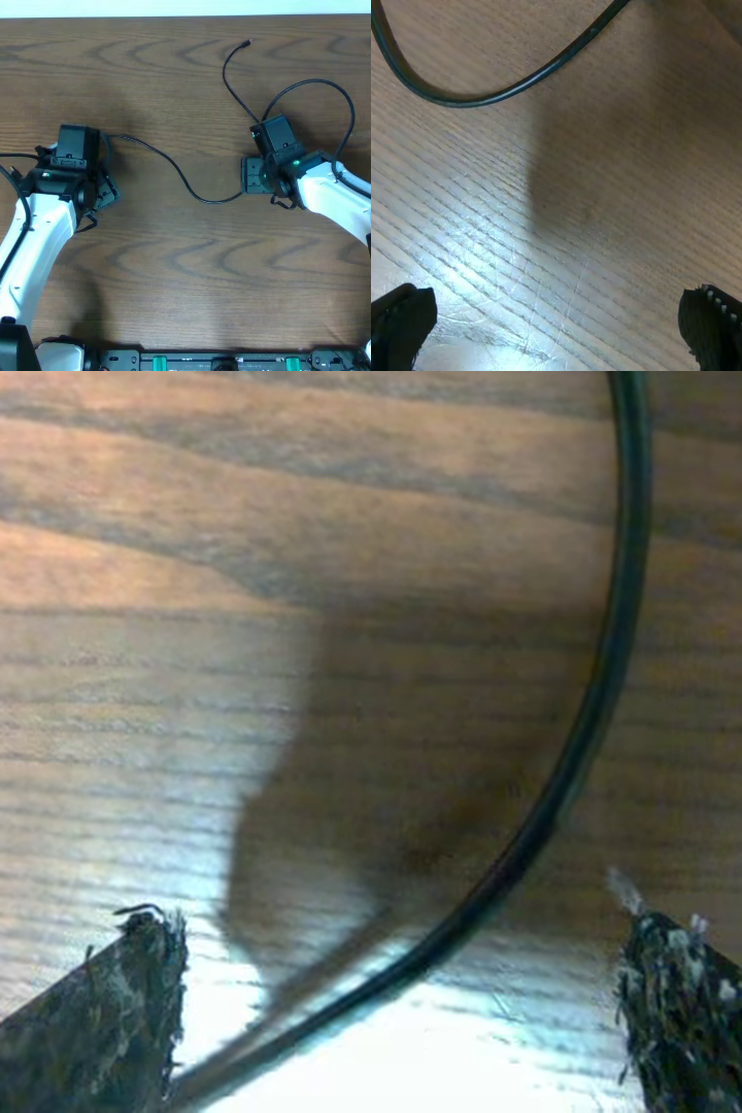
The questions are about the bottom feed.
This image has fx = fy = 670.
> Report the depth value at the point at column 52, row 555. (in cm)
Close to 11.6 cm.
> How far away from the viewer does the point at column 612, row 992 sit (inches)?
About 4.1 in.
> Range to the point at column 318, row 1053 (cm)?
Looks like 11.4 cm.
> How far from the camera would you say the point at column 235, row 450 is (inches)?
It's 4.3 in away.
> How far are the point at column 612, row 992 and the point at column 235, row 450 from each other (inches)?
I'd say 4.2 in.
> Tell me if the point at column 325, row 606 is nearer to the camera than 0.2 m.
Yes
